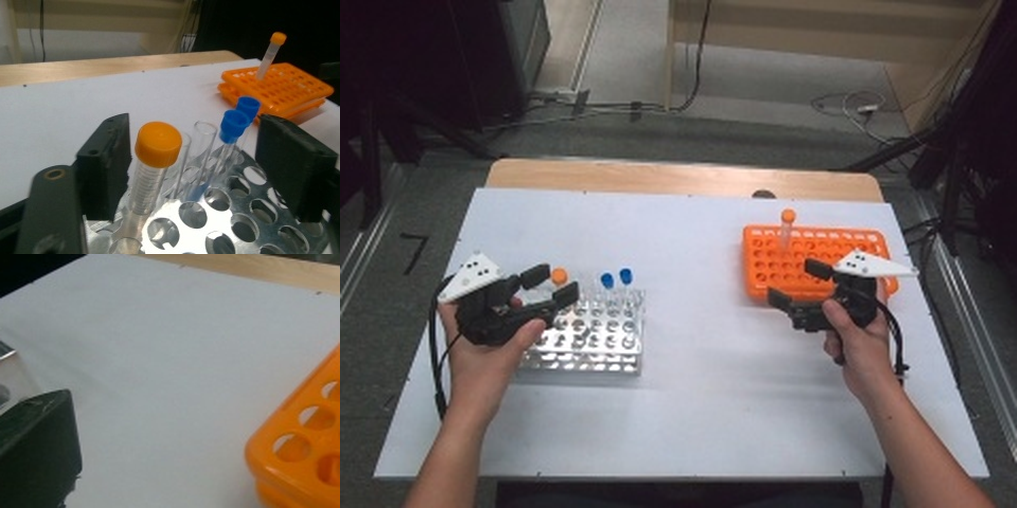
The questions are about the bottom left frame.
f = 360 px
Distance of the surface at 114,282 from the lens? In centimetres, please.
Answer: 49.7 centimetres
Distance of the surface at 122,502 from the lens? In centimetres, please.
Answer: 22.2 centimetres
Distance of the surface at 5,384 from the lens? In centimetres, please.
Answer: 25.4 centimetres
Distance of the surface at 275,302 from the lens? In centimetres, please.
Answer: 35.8 centimetres
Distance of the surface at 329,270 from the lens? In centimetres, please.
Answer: 41.9 centimetres
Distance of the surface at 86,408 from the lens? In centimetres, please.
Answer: 30.4 centimetres
